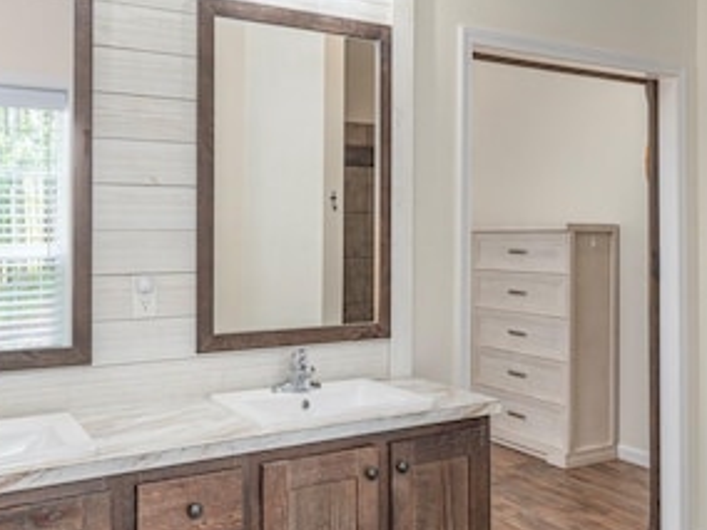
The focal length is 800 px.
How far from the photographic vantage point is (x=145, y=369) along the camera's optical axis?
237cm

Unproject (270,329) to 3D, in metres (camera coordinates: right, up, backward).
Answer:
(-0.25, -0.20, -2.55)

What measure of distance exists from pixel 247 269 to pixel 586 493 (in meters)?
2.64

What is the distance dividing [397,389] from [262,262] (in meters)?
0.58

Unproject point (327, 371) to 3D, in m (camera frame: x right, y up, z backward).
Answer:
(-0.07, -0.34, -2.64)

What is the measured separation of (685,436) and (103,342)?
2.45 m

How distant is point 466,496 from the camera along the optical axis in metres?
2.34

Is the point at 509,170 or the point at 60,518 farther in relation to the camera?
the point at 509,170

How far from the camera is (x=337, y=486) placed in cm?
214

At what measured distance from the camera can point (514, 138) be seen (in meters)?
5.61

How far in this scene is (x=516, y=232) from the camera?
16.3ft

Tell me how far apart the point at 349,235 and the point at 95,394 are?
0.90 m

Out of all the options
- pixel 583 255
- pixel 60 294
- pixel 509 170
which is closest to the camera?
pixel 60 294

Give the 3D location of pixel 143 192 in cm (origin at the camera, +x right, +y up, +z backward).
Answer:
(-59, 21, -235)

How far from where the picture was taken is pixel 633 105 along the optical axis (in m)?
4.54

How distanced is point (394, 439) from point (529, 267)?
2909mm

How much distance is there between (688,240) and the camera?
3408mm

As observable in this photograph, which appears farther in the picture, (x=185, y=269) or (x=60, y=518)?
(x=185, y=269)

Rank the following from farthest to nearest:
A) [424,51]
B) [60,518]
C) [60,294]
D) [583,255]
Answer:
[583,255], [424,51], [60,294], [60,518]

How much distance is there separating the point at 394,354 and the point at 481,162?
3.44 meters

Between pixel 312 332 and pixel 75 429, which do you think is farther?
pixel 312 332

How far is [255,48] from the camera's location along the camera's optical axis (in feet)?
8.17

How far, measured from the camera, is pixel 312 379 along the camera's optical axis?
8.34 ft
